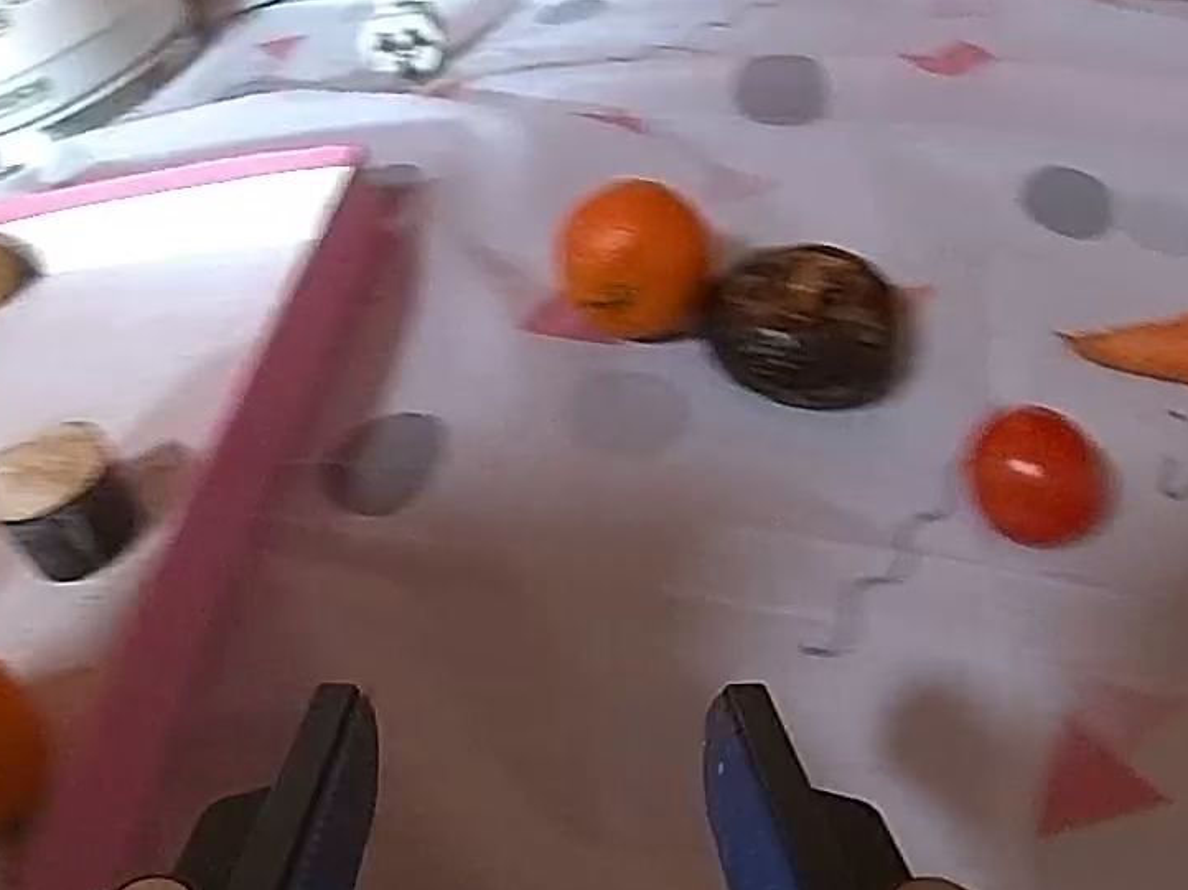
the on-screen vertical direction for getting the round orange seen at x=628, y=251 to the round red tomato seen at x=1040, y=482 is down
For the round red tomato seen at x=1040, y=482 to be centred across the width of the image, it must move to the left.
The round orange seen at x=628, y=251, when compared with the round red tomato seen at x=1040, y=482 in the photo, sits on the left.
